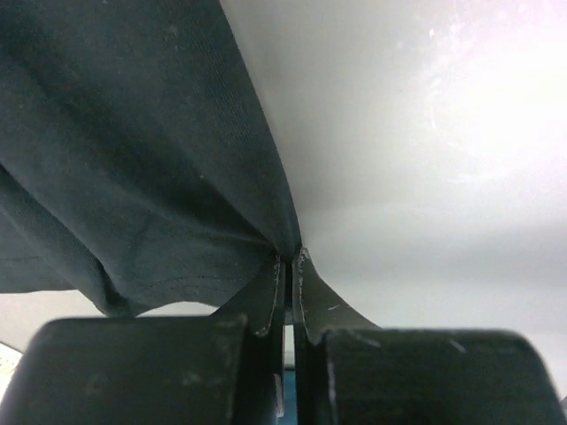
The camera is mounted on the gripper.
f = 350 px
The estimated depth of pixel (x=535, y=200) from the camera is 0.12 meters.
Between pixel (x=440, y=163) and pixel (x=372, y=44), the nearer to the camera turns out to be pixel (x=372, y=44).
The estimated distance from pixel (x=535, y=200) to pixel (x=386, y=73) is 0.07 meters.
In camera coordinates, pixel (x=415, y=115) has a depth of 0.10 meters.
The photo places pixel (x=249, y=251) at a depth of 0.15 meters.
